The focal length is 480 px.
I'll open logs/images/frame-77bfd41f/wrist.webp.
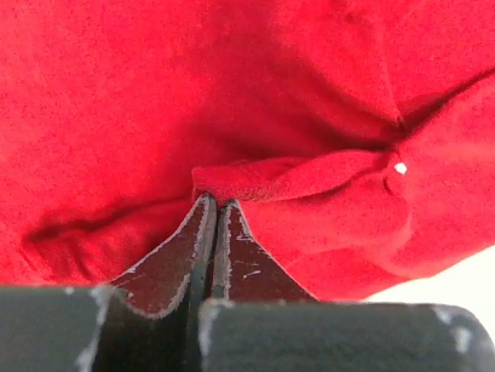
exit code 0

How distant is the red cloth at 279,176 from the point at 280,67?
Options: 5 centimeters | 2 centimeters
5 centimeters
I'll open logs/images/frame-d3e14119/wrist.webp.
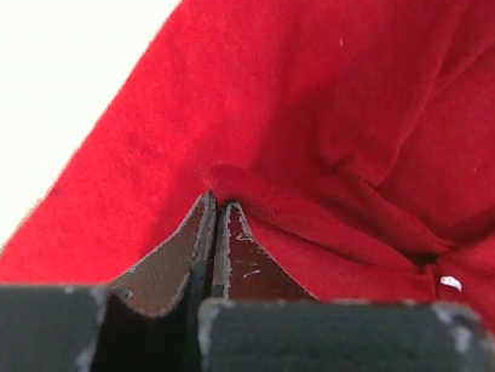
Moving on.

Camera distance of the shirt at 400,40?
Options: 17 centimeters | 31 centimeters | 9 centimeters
17 centimeters
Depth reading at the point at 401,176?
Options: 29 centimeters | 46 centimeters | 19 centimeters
19 centimeters
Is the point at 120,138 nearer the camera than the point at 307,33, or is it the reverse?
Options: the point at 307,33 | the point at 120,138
the point at 307,33
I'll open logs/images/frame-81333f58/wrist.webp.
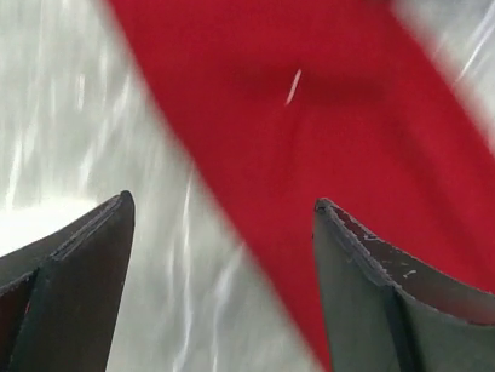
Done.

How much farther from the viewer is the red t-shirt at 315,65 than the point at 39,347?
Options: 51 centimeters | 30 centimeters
30 centimeters
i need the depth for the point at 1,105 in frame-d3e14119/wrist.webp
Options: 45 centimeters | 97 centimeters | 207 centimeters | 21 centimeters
21 centimeters
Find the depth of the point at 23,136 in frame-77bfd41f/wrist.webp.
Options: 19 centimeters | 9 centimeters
19 centimeters
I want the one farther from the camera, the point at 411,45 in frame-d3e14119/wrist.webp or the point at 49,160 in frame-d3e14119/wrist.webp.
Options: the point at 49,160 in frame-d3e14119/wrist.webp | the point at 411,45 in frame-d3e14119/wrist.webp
the point at 49,160 in frame-d3e14119/wrist.webp
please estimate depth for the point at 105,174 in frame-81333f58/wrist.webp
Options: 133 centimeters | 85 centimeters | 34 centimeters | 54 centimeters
34 centimeters
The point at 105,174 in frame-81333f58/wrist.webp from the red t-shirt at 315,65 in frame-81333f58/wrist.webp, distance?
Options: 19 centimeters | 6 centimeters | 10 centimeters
19 centimeters
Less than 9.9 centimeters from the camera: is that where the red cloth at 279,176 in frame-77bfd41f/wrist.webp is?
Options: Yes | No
No
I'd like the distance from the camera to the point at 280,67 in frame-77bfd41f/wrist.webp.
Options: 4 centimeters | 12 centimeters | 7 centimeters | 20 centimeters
20 centimeters
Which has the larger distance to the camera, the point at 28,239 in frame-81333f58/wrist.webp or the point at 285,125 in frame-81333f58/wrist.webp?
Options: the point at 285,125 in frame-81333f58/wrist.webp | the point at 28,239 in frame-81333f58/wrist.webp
the point at 285,125 in frame-81333f58/wrist.webp
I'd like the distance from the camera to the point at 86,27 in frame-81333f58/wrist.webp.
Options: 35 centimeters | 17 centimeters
35 centimeters
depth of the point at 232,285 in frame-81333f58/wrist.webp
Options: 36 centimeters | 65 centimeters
36 centimeters
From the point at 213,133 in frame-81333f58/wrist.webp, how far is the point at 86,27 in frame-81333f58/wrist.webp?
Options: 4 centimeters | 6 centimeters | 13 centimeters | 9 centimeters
13 centimeters
